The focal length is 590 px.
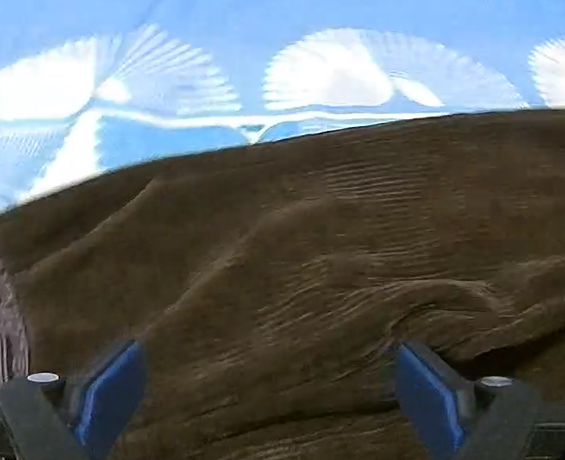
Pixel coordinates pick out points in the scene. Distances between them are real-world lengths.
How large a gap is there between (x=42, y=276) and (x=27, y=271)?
1.1 centimetres

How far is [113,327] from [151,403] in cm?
9.1

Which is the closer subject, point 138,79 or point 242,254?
point 242,254

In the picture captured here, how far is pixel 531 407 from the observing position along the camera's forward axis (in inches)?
3.50

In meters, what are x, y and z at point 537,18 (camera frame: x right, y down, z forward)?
(0.353, -0.288, 0.710)

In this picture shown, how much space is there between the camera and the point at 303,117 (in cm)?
52.1

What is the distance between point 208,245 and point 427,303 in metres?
0.150

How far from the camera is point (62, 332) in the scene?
0.334 m

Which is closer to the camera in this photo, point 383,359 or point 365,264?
point 383,359

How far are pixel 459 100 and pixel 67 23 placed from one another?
44.8cm

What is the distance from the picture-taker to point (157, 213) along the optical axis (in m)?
0.400

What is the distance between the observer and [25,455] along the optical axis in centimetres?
7.2

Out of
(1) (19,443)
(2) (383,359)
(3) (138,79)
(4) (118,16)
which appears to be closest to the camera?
(1) (19,443)

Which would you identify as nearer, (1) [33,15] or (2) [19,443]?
(2) [19,443]

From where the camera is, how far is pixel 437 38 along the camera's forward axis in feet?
2.117

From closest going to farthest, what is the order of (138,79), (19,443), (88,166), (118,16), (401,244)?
(19,443) < (401,244) < (88,166) < (138,79) < (118,16)

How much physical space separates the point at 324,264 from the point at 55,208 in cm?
18.9

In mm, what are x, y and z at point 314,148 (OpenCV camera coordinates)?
(25, -65, 466)

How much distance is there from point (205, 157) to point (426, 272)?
18.8cm

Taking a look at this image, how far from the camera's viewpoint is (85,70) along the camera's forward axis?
547 millimetres

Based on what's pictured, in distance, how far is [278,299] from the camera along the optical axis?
12.65 inches

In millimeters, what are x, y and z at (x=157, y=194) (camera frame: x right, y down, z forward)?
(-89, -25, 407)

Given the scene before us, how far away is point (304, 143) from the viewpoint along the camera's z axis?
1.537 feet
